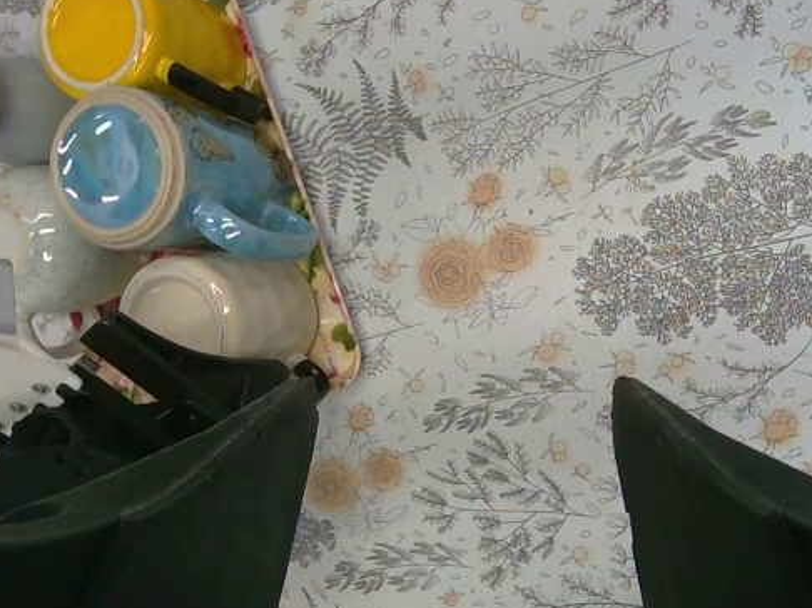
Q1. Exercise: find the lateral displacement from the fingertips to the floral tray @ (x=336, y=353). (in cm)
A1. Approximately 8.8 cm left.

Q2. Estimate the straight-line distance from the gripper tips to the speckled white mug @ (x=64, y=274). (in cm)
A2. 35.4 cm in a straight line.

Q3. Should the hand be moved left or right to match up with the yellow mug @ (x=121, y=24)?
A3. I'm going with left.

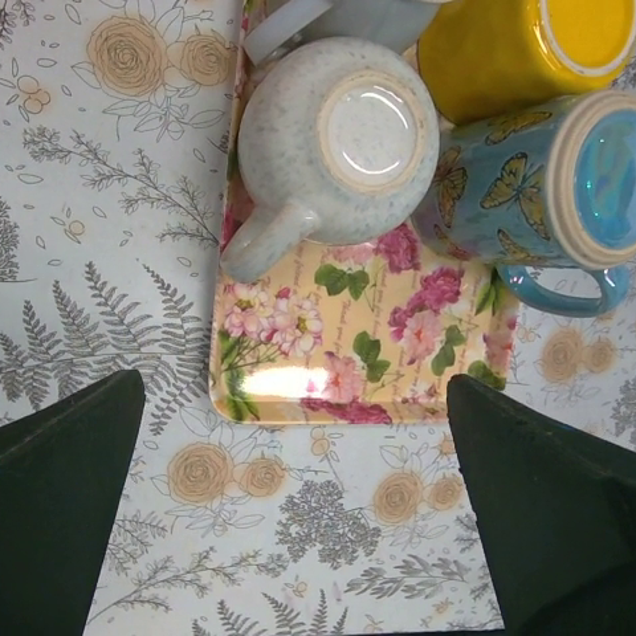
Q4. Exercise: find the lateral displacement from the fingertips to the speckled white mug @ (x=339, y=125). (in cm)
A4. Approximately 1.8 cm right.

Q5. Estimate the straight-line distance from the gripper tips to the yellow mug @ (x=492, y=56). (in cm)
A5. 22.6 cm in a straight line.

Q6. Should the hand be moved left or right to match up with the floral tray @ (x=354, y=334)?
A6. I'm going with right.

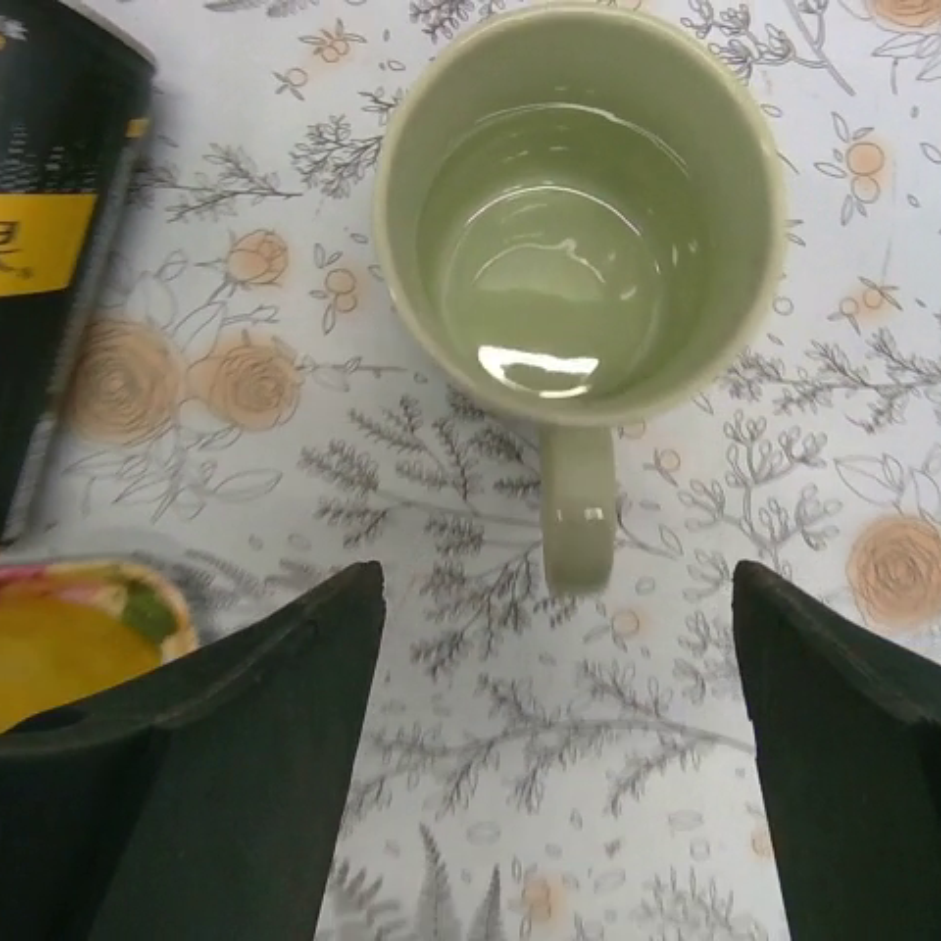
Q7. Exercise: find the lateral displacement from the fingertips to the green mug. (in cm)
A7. Approximately 0.7 cm right.

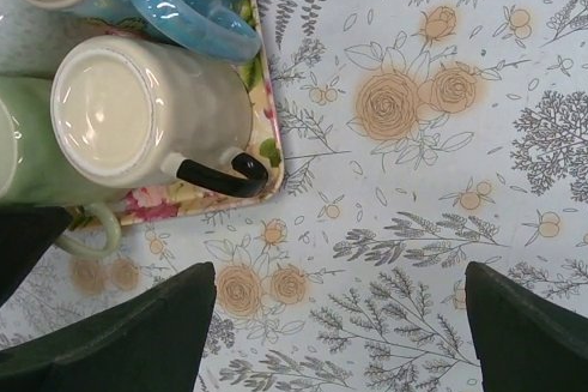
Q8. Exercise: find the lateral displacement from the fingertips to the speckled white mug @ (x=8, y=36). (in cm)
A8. Approximately 20.3 cm left.

